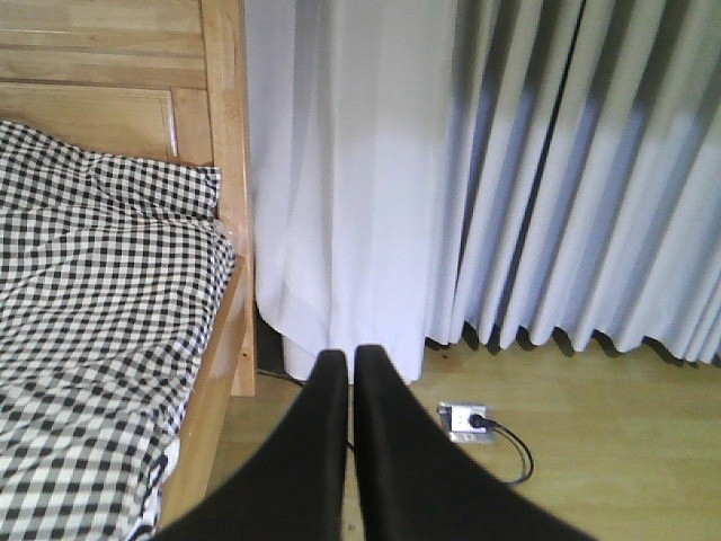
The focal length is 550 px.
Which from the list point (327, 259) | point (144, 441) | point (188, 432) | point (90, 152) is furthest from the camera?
point (327, 259)

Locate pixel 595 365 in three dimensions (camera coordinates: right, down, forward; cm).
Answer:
(68.1, 32.7, 155.0)

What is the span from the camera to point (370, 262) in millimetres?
1245

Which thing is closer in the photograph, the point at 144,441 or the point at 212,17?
the point at 144,441

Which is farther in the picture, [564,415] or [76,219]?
[564,415]

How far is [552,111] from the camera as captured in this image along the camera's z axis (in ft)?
4.00

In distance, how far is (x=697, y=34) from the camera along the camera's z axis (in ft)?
3.75

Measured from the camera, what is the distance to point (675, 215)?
1.35 meters

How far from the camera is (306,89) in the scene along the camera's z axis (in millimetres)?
1126

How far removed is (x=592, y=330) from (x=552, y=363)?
0.14 m

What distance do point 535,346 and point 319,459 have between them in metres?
1.64

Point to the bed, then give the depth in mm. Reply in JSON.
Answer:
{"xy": [220, 372], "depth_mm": 962}

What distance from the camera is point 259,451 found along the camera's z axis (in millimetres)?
79

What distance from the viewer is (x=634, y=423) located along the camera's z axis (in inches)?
54.18

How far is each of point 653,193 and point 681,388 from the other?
1.779 ft

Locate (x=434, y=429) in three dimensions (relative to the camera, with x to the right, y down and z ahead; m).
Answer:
(0.013, 0.028, 0.085)

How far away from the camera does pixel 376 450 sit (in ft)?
0.27

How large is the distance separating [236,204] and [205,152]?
0.12 m
